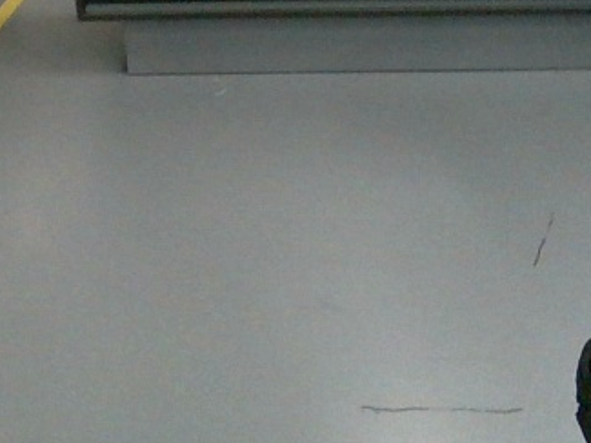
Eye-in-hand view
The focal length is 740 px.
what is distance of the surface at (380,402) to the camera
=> Approx. 886 mm
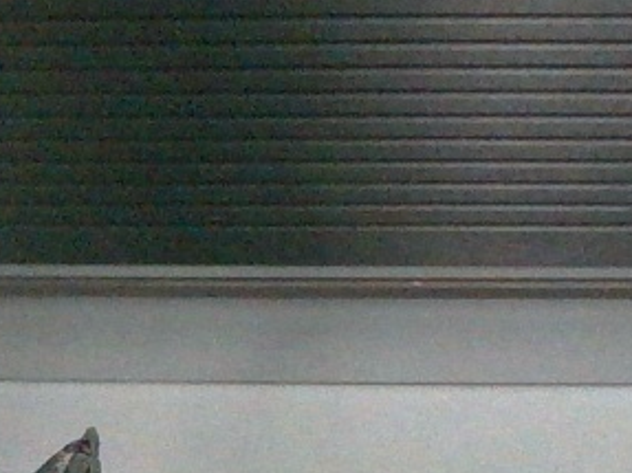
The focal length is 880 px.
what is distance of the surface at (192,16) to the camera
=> Approx. 774 mm
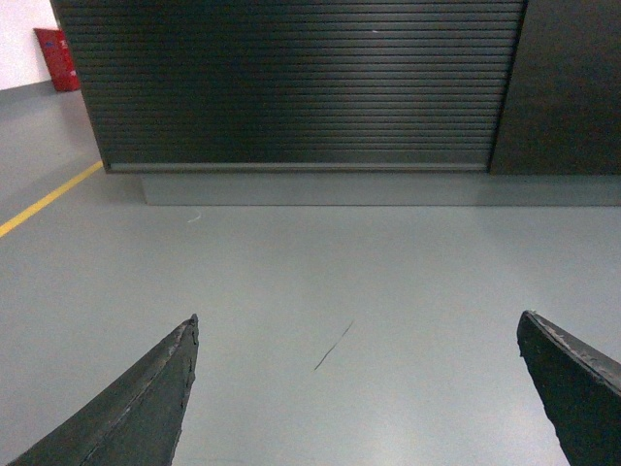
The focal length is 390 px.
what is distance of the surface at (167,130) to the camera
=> Approx. 1310 mm
